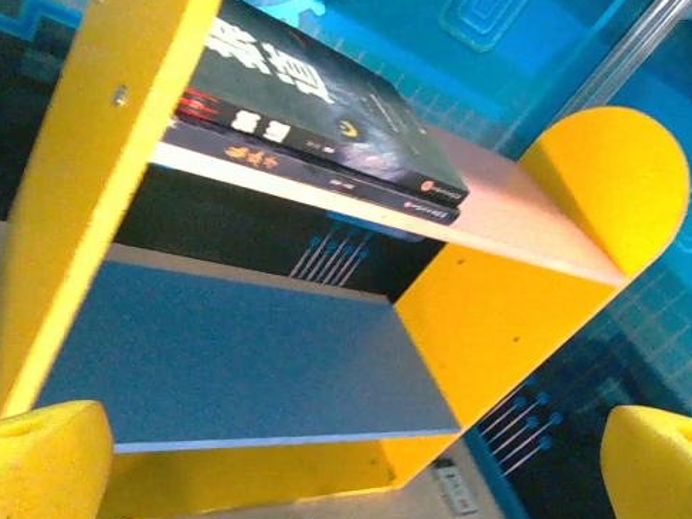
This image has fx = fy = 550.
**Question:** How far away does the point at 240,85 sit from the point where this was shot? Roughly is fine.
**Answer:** Somewhere near 11 inches.

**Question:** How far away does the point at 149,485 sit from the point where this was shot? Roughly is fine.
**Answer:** Somewhere near 22 inches.

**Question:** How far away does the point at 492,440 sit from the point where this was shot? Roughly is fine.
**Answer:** Somewhere near 37 inches.

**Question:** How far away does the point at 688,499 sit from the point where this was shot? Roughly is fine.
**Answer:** Somewhere near 3 inches.

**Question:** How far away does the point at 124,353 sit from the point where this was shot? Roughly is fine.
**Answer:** Somewhere near 19 inches.

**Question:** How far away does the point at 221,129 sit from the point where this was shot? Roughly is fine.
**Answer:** Somewhere near 10 inches.

